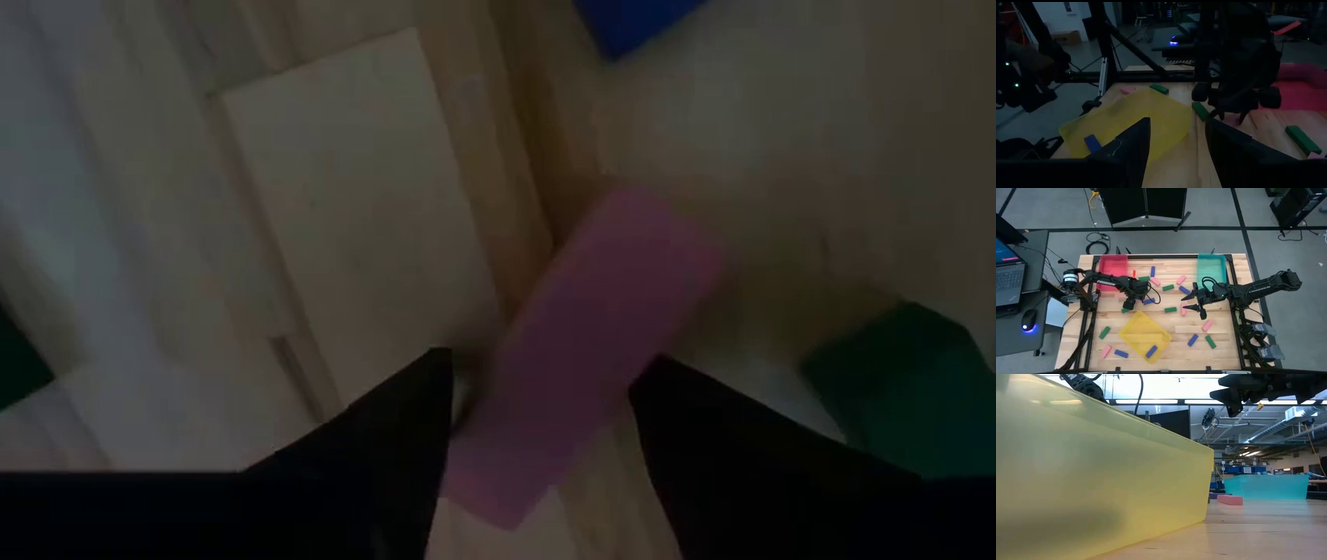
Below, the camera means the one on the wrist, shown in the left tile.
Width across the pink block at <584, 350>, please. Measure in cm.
2.5 centimeters
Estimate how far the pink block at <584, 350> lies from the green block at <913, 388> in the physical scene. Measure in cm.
5.3 centimeters
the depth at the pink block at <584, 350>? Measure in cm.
8.9 centimeters
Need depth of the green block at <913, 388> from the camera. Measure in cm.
8.1 centimeters
